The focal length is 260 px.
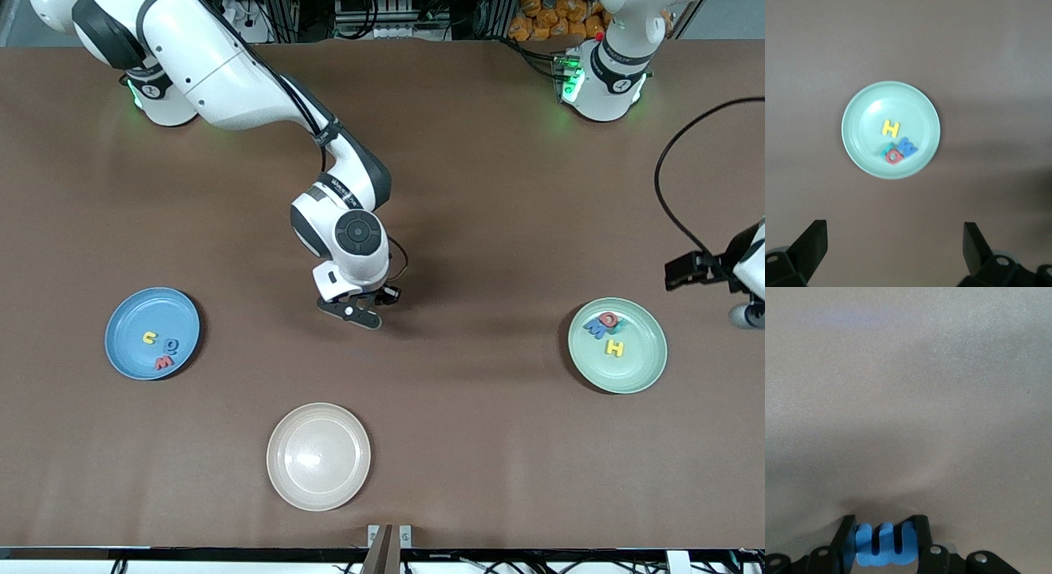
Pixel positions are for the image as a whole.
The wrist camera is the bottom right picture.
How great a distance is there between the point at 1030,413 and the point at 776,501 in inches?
6.27

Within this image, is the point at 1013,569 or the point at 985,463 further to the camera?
the point at 985,463

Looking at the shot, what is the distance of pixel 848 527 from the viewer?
5.56 inches

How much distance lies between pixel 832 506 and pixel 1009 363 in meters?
0.133

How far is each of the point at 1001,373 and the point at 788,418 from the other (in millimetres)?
124

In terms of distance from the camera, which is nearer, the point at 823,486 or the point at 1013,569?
the point at 1013,569

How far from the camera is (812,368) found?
0.463 ft

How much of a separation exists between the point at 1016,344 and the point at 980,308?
0.028 m

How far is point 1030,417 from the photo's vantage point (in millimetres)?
151

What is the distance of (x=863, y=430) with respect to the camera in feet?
0.483

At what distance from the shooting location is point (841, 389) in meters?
0.143

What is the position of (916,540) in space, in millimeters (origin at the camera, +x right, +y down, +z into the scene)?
(4, 60, 138)

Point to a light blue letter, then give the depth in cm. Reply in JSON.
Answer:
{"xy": [885, 545], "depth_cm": 14.7}

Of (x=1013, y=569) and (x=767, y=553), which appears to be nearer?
(x=1013, y=569)

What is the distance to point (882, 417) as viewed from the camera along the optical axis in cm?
14.7

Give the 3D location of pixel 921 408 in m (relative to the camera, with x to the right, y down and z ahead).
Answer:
(0.008, -0.012, 0.147)

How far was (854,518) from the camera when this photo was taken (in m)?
0.153

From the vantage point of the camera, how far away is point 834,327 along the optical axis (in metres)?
0.139
